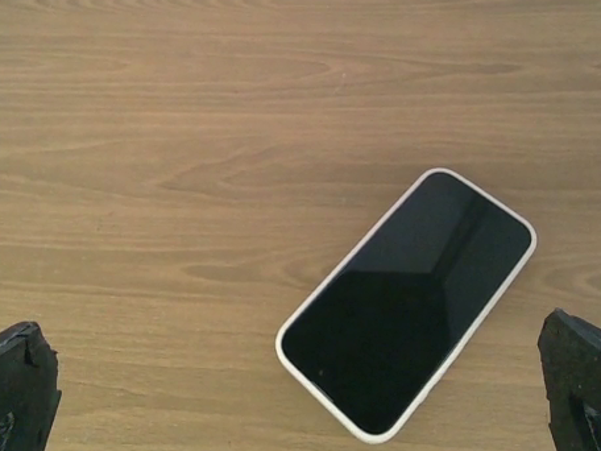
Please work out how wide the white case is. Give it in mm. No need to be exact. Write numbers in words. Seventy-seven millimetres
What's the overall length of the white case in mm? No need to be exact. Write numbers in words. One hundred fifty-one millimetres
